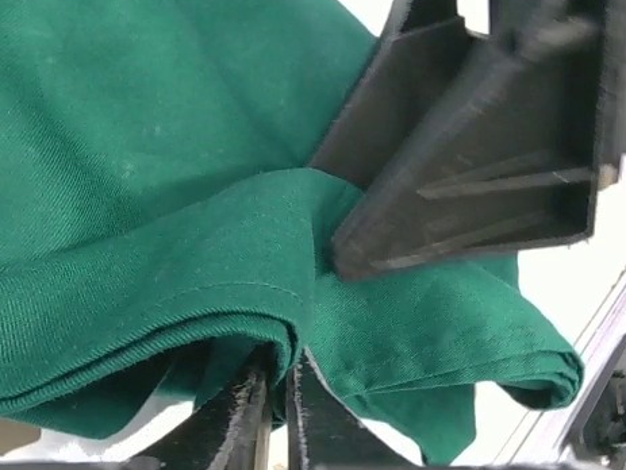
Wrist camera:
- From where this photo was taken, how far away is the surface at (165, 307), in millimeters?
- ~109mm
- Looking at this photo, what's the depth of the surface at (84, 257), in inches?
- ~5.2in
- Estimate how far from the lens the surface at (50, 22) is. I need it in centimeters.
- ~14.7cm
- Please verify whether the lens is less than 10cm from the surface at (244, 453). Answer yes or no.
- Yes
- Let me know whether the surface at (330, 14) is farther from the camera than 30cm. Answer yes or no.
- No
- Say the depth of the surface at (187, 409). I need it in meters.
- ~0.209m
